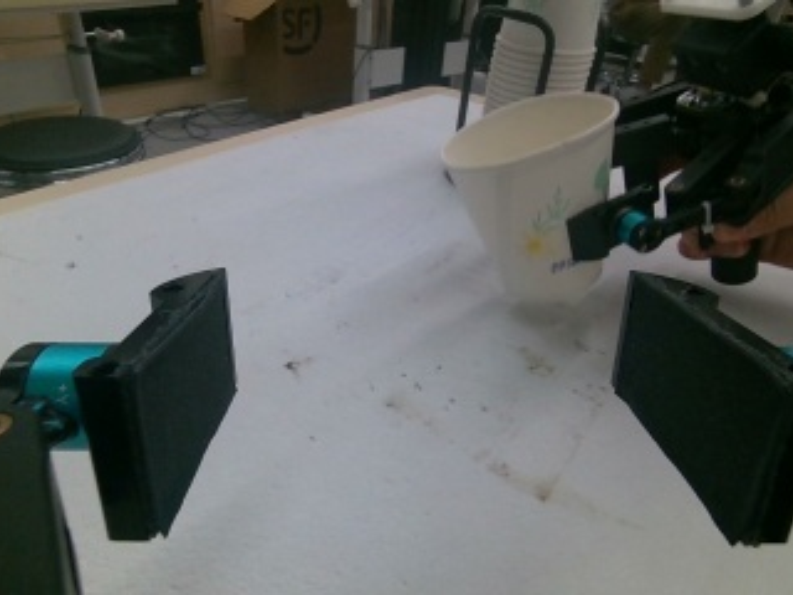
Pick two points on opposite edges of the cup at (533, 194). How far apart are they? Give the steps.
True span ≈ 6.5 cm
Endpoints: (458, 186), (601, 202)
Apparent span = √((601 - 458)² + (202 - 186)²) = 144 px
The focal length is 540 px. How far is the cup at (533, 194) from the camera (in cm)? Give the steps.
Distance = focal length × true span / apparent span = 540 × 6.5 / 144 = 24.4 cm
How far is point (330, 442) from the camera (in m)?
0.21
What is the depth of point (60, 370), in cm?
7.4
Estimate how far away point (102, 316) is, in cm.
27.1
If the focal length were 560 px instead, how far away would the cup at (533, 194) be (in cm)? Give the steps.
Distance = focal length × true span / apparent span = 560 × 6.5 / 144 = 25.3 cm
